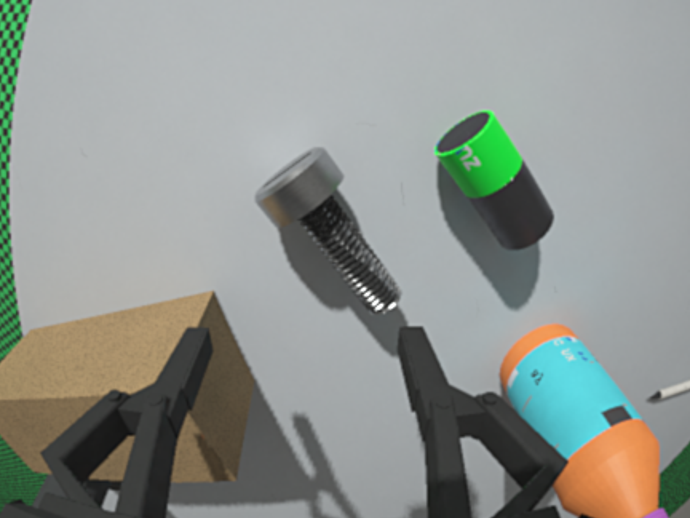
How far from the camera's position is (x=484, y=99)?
0.170 metres

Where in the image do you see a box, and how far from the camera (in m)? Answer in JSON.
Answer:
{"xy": [125, 362], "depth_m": 0.156}

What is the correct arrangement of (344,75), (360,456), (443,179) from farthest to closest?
1. (360,456)
2. (443,179)
3. (344,75)

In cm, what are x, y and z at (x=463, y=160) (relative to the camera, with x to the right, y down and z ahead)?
(5.0, -4.1, 15.3)

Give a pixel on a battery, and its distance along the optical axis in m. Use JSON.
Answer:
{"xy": [495, 179], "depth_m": 0.154}

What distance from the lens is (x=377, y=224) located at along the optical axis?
19.5cm

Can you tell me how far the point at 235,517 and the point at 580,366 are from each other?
342 mm

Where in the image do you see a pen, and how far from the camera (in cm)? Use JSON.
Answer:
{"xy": [681, 387], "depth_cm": 28.3}

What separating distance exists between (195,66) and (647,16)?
25.7 centimetres

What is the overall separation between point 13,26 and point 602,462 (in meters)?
1.201

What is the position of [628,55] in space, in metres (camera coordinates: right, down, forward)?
(0.165, -0.115, 0.158)

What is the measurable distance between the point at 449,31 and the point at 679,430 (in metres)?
0.554

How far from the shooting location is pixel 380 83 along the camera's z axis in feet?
0.541

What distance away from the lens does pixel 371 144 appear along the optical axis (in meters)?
0.177

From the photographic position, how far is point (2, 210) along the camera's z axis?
752 mm

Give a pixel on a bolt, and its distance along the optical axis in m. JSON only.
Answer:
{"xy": [328, 224], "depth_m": 0.165}

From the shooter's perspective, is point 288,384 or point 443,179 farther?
point 288,384

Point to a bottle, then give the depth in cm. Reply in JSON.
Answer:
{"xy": [590, 435], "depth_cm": 15.4}

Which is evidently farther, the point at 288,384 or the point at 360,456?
the point at 360,456

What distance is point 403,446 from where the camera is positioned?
27.5 centimetres

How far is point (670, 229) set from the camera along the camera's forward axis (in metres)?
0.209

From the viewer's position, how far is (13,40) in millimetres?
573
